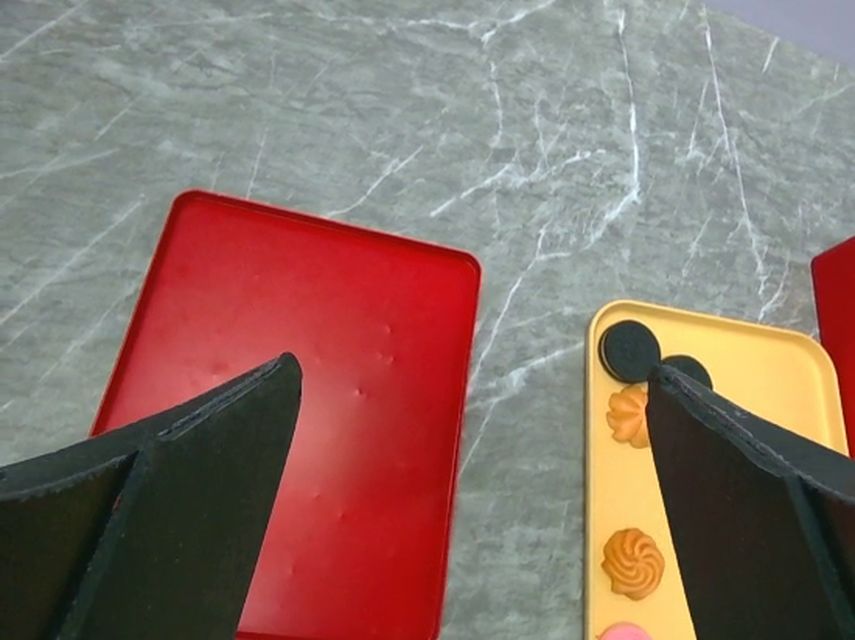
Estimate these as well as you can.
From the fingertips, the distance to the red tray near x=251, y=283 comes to 10.7 inches.
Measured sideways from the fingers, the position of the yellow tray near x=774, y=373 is 8.9 inches right.
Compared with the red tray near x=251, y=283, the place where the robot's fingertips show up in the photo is lower.
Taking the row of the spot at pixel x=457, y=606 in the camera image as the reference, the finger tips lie above it.
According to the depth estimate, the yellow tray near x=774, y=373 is 18.9 inches from the camera.
